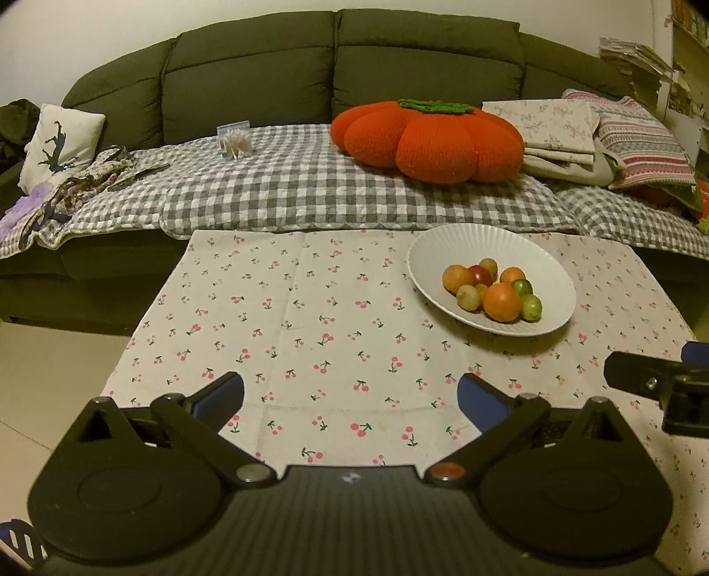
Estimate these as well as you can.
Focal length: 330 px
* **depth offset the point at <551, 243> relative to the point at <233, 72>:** -34.1 cm
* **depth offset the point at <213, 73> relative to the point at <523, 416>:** 71.8 cm
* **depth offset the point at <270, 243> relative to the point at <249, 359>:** 15.7 cm
